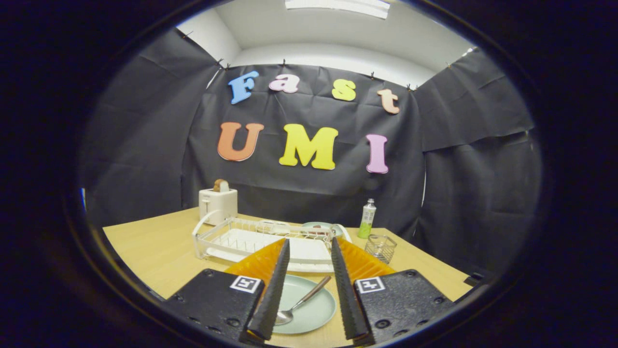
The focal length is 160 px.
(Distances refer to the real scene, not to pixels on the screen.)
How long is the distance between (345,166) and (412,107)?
0.881 m

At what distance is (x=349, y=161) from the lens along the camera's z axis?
975mm

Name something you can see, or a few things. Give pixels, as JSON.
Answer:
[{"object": "spoon", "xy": [300, 304]}, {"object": "table", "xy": [154, 246]}]

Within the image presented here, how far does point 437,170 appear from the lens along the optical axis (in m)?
0.825

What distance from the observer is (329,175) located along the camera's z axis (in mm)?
961

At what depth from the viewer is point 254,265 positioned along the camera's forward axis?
8.7 centimetres

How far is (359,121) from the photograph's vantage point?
992mm

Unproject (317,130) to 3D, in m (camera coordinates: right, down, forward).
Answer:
(0.026, -0.354, 0.969)

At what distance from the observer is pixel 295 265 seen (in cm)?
33.4

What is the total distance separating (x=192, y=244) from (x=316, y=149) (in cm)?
87.7

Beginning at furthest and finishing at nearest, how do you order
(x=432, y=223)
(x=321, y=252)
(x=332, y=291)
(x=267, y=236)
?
(x=432, y=223), (x=267, y=236), (x=321, y=252), (x=332, y=291)

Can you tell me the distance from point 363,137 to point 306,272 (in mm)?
961

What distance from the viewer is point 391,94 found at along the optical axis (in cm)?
100.0

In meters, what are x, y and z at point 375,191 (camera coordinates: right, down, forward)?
(0.412, 0.100, 0.968)

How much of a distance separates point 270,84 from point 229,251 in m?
1.211

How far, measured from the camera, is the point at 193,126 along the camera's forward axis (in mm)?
862

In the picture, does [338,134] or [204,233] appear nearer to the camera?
[204,233]

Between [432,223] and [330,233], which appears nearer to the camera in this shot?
[330,233]
